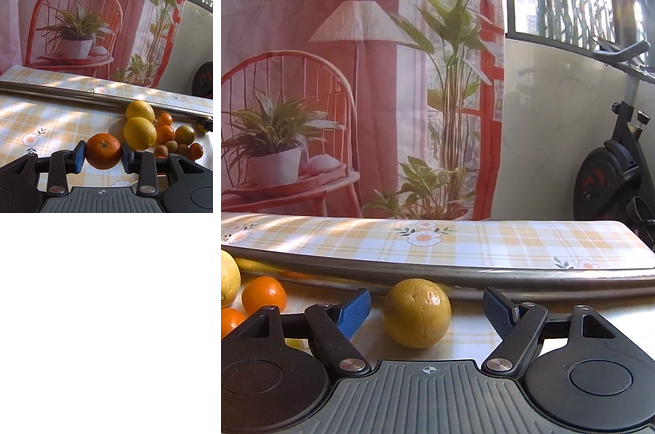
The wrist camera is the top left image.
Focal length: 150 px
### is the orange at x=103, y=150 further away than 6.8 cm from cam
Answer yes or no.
Yes.

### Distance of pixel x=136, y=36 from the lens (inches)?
~29.5 in.

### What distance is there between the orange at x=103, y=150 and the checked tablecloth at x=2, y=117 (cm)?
~25.7 cm.

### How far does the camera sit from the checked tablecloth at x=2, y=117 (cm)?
~26.9 cm.

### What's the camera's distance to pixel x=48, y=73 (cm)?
~45.6 cm.

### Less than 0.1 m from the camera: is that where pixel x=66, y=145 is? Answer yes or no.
No.

